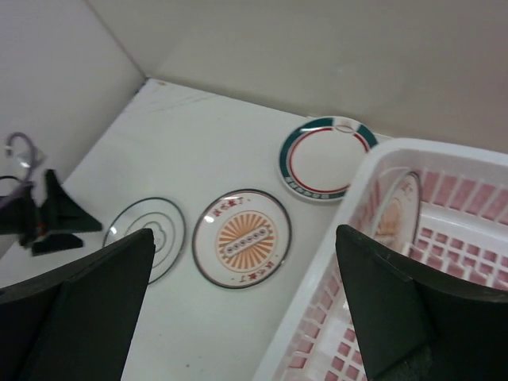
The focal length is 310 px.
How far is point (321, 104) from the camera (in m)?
0.592
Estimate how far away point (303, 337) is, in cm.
35.1
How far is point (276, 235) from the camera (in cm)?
52.4
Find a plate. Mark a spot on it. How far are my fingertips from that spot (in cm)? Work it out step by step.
Where the fingertips would meet: at (244, 233), depth ~ 14.9 cm
Plate: at (242, 232), depth ~ 54.8 cm
Forward = object depth - fingertip depth = 54.8 - 14.9 = 39.9 cm
Right of the fingertips ~ -1.8 cm
Down from the fingertips ~ 4.9 cm
Total distance = sqrt(forward**2 + right**2 + down**2) = sqrt(39.9**2 + (-1.8)**2 + 4.9**2) = 40.2 cm
